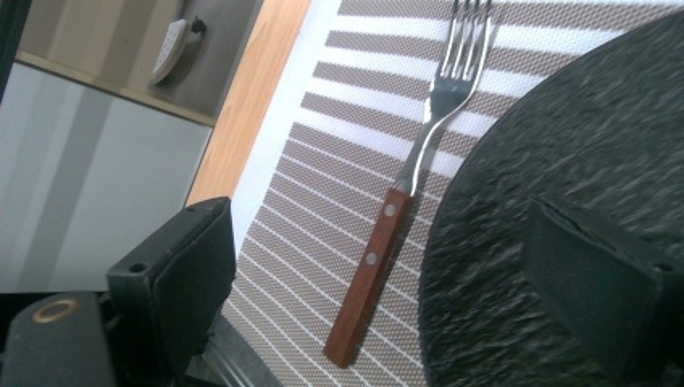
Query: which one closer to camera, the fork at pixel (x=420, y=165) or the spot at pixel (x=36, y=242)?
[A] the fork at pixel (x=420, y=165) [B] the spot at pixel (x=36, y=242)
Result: A
